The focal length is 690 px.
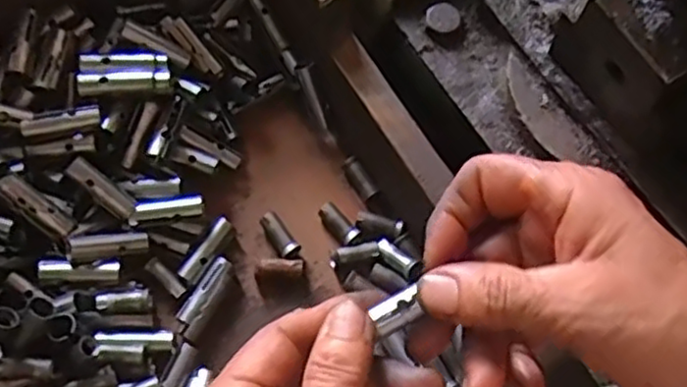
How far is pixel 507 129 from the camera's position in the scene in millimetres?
358

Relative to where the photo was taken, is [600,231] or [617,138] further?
[617,138]

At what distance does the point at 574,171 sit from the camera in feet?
0.800

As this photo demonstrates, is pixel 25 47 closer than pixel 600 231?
No

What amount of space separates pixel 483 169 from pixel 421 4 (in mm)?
157

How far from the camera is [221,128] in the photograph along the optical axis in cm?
37.4

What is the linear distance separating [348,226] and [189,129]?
0.321ft

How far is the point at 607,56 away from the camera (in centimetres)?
31.1

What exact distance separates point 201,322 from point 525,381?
0.517ft

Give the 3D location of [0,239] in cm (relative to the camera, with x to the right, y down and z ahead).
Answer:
(-16.0, 2.1, 32.4)

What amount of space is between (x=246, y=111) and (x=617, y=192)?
21.6 centimetres

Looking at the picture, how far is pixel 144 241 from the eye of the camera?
34.2cm

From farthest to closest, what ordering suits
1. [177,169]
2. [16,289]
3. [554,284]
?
[177,169]
[16,289]
[554,284]

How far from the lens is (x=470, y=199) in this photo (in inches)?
10.35

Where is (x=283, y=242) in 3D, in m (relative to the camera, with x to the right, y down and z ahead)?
(-0.031, 0.025, 0.361)

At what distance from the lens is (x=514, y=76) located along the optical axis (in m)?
0.361

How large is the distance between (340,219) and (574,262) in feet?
0.502

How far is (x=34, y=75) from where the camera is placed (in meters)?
0.339

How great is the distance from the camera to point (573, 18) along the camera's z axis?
0.319 m

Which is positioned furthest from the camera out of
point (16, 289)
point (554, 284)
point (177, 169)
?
point (177, 169)

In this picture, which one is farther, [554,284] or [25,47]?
[25,47]

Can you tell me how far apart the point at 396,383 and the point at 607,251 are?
0.285ft

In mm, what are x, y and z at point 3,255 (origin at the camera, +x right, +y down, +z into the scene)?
(-158, 29, 323)
